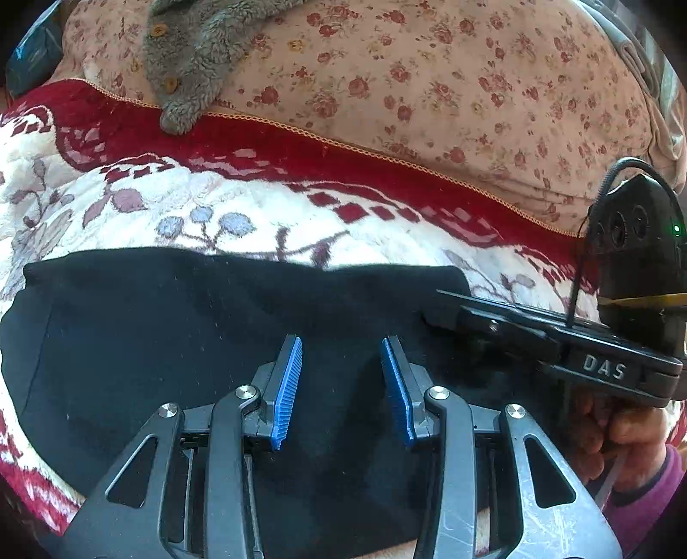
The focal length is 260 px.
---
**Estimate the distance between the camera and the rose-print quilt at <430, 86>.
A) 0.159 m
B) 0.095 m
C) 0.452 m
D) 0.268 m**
D

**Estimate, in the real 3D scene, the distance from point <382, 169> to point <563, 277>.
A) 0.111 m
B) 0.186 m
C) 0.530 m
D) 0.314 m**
D

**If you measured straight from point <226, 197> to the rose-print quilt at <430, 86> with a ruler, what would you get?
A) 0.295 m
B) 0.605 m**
A

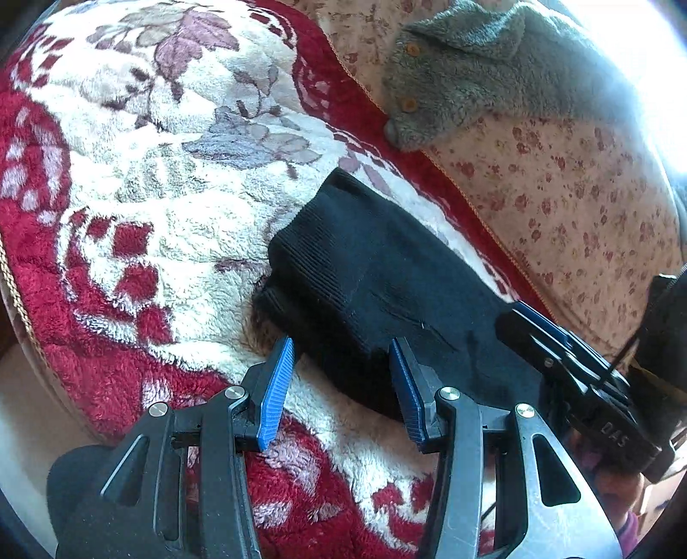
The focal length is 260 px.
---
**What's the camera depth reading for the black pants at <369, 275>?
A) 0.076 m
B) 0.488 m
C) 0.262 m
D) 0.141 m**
D

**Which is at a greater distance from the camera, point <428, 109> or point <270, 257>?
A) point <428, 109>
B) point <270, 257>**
A

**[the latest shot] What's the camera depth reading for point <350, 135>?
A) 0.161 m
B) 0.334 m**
B

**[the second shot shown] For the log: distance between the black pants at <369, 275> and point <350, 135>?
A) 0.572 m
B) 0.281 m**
B

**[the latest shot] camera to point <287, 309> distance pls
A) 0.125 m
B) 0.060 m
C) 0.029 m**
A

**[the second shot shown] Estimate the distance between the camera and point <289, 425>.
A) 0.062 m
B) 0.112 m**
B

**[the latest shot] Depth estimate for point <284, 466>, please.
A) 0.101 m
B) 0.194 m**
A

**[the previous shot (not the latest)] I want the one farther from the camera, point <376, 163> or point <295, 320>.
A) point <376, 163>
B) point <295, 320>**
A

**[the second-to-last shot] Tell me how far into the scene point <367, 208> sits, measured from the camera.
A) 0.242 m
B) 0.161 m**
A

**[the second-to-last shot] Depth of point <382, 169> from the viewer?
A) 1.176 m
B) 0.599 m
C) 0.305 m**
C

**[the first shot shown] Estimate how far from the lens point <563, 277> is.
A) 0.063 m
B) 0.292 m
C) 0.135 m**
B

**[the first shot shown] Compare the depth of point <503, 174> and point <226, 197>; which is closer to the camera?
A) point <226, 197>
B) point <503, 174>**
A

